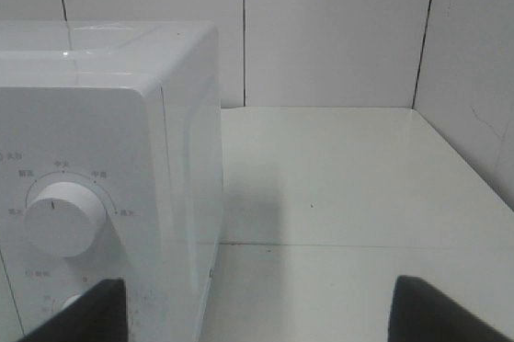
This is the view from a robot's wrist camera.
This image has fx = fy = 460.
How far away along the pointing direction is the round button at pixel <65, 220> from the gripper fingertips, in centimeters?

11.5

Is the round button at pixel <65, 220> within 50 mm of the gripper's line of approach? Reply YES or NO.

NO

